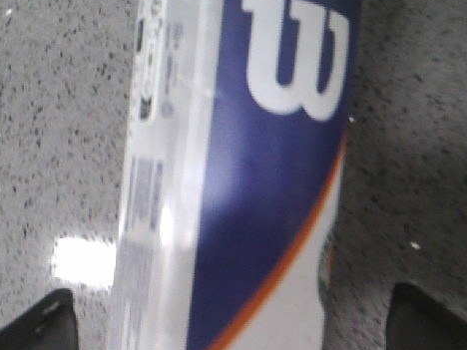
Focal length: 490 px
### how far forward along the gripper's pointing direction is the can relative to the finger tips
0.5 inches

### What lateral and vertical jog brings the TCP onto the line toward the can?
0.0 inches to the right and 2.5 inches up

